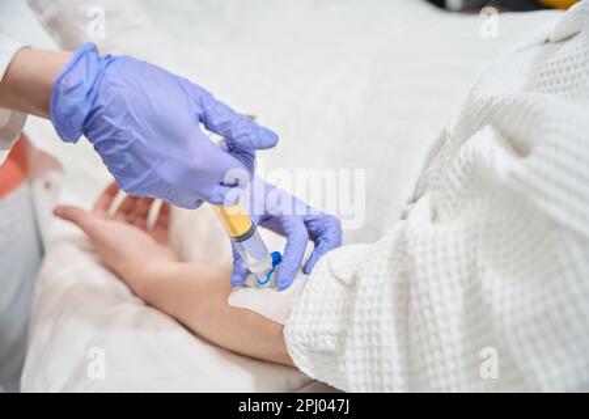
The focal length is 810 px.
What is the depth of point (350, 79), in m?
0.942
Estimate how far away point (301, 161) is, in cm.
87.7
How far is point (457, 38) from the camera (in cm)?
90.4
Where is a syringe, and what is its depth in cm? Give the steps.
Pixel: (246, 238)
Edges: (225, 207), (266, 273)
Size in the image = √((266 - 225)² + (273 - 207)²) = 78 px
Real size ≈ 6.7 cm
Distance = focal length × real size / size in the image = 810 × 6.7 / 78 = 69.6 cm
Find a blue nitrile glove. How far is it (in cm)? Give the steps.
Pixel: (153, 127)
Edges: (54, 83), (250, 172)
Size in the image = √((250 - 54)² + (172 - 83)²) = 215 px
Real size ≈ 18.4 cm
Distance = focal length × real size / size in the image = 810 × 18.4 / 215 = 69.3 cm
